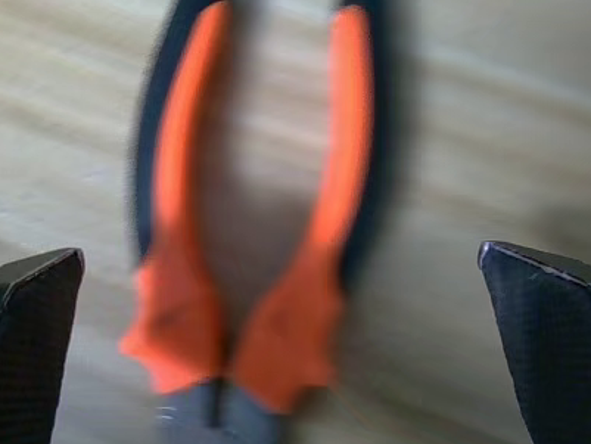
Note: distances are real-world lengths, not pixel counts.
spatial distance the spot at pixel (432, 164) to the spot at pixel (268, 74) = 4 cm
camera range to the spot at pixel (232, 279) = 13 cm
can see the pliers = Yes
